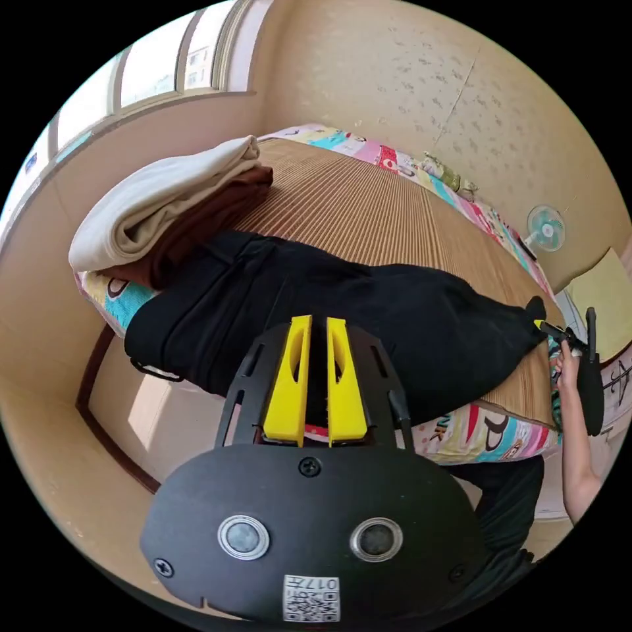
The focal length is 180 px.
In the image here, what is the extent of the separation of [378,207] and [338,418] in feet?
1.475

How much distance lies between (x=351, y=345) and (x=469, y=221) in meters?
0.843

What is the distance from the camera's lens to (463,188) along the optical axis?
745 mm

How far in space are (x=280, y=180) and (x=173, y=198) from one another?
0.982 feet

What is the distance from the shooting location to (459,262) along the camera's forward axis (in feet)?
1.125

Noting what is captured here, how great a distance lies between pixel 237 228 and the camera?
0.832 ft

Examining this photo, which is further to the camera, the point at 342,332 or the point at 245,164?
the point at 245,164

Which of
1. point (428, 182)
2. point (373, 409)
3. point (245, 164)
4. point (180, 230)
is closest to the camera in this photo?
point (373, 409)

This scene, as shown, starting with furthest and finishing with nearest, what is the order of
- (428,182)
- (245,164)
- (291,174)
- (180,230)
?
(428,182), (291,174), (245,164), (180,230)

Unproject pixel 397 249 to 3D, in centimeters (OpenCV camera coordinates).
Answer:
(14.2, -13.1, 30.3)

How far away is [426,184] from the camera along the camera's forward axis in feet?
1.998

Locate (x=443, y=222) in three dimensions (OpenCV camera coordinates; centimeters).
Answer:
(36.8, -29.5, 43.0)

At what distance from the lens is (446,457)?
17.2cm

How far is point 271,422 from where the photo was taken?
6.3 centimetres

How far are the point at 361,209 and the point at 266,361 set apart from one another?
38.6cm

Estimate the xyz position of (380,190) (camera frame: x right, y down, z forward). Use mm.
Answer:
(173, -370, 428)

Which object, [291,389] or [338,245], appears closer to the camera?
[291,389]

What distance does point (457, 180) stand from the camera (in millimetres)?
738

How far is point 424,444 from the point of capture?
17.0 centimetres

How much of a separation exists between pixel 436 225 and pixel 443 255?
0.142 m

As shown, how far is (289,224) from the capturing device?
28.1 centimetres

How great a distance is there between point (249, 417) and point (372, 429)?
0.156 ft

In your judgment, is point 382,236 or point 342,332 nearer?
point 342,332
